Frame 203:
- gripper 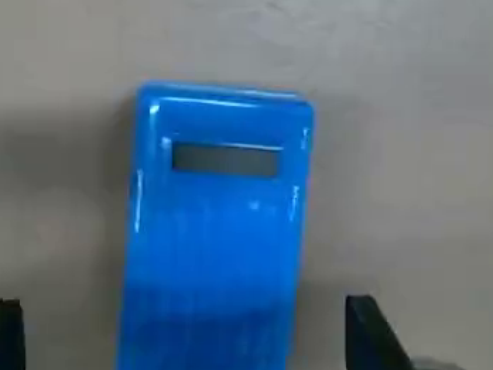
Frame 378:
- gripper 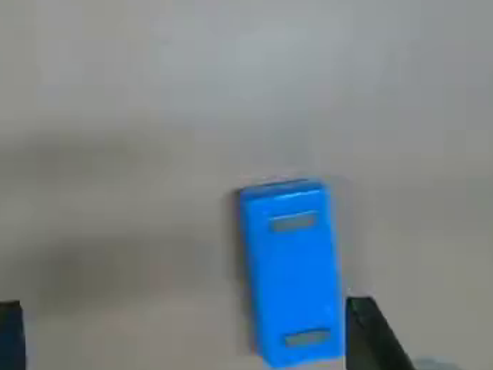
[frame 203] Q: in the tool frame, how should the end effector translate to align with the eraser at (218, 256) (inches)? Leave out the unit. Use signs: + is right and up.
0.3, 0.5
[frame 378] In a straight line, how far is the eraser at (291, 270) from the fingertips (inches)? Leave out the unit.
7.7
